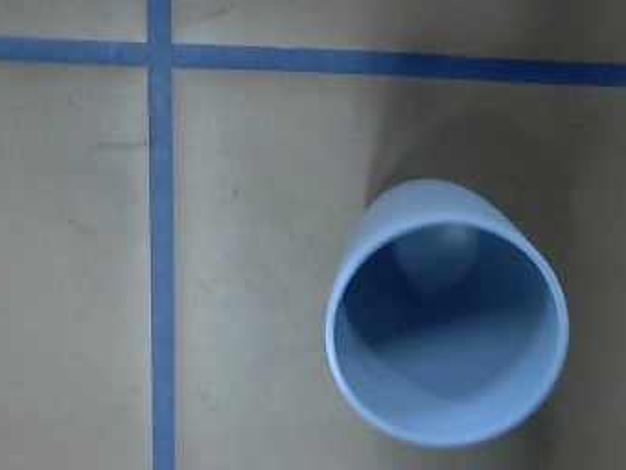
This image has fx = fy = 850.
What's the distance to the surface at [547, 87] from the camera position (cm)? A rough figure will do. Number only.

35

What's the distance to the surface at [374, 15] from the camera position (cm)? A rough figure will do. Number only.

35

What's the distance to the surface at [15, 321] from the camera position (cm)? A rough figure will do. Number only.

40

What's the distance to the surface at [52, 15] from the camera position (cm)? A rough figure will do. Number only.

36

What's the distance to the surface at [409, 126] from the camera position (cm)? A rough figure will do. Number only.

36

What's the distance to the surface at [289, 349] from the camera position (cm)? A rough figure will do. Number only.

40

